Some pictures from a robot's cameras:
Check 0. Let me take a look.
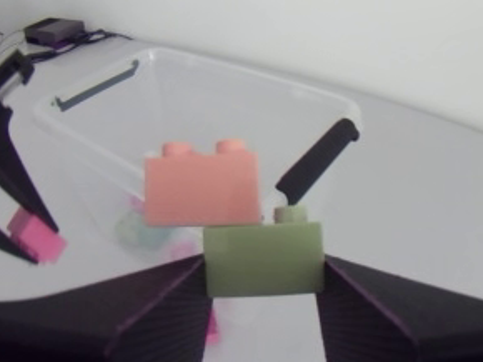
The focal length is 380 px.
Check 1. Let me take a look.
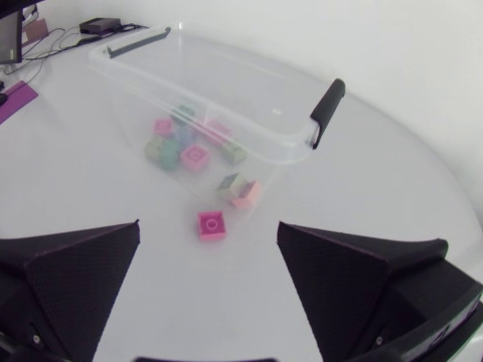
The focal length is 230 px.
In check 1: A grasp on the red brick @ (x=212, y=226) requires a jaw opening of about 3.3 cm.
